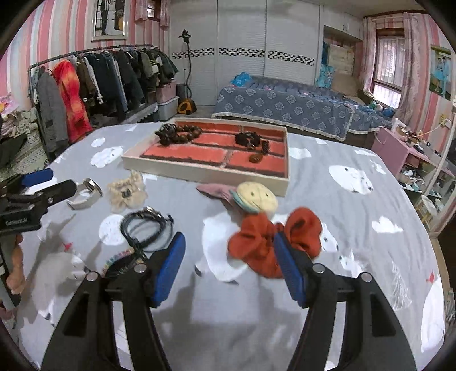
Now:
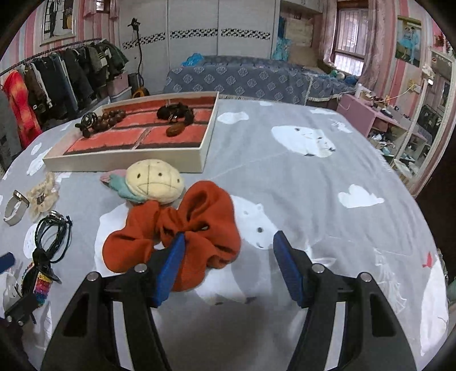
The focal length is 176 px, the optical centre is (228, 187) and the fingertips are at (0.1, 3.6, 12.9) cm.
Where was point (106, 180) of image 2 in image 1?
[208, 191]
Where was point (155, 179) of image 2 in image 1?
[265, 198]
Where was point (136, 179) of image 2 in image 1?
[250, 196]
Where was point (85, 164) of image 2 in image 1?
[175, 172]
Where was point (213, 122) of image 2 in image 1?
[289, 157]
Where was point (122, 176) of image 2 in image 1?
[235, 192]
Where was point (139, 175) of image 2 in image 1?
[252, 193]
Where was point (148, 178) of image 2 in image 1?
[260, 197]
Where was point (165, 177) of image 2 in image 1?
[270, 198]
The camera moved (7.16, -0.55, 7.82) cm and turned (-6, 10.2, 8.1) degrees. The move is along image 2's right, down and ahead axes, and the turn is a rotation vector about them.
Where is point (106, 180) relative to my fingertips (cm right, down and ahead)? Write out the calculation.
Same point in image 1: (208, 191)
Lens distortion: too large to triangulate
Depth ≈ 18.3 cm
Right of the camera ≈ -15.4 cm
Down from the camera ≈ -0.9 cm
Offset = (right, down, depth) - fingertips = (-15.4, -0.9, 18.3) - (0.1, 3.6, 12.9) = (-15.5, -4.5, 5.4) cm
Would the fingertips close on that exact spot? no
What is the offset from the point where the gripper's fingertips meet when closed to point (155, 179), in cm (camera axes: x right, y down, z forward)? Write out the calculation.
Same point in image 1: (265, 198)
Lens distortion: too large to triangulate
Depth ≈ 14.7 cm
Right of the camera ≈ -6.5 cm
Down from the camera ≈ -0.7 cm
Offset = (right, down, depth) - fingertips = (-6.5, -0.7, 14.7) - (0.1, 3.6, 12.9) = (-6.6, -4.3, 1.8) cm
Would the fingertips close on that exact spot? no
